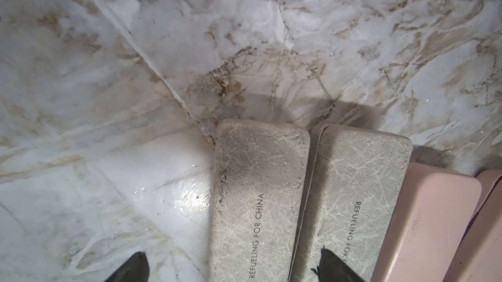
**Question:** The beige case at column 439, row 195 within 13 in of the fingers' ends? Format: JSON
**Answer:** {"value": true}

